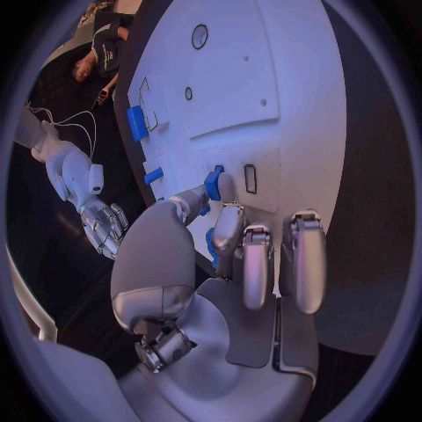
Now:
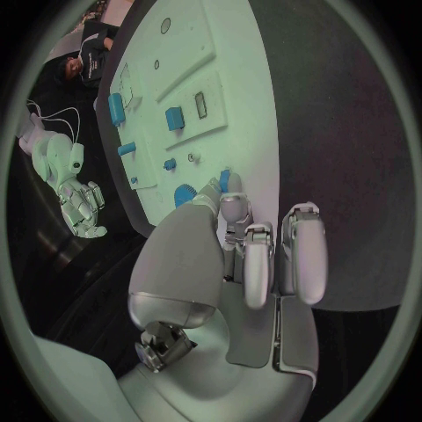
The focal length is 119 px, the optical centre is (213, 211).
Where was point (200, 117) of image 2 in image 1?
[248, 190]
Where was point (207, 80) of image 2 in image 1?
[264, 153]
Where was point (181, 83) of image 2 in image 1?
[224, 132]
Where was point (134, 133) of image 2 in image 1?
[161, 158]
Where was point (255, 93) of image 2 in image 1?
[316, 194]
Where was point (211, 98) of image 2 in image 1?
[265, 177]
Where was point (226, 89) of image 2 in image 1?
[284, 172]
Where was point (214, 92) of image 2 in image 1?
[270, 173]
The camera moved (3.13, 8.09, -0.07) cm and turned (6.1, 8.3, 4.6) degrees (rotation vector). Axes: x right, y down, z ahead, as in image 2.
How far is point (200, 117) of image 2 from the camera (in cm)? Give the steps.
In image 1: (248, 190)
Lens distortion: too large to triangulate
Estimated depth ≈ 12.0 cm
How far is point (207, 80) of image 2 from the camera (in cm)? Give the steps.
In image 1: (264, 153)
Lens distortion: too large to triangulate
Estimated depth ≈ 9.8 cm
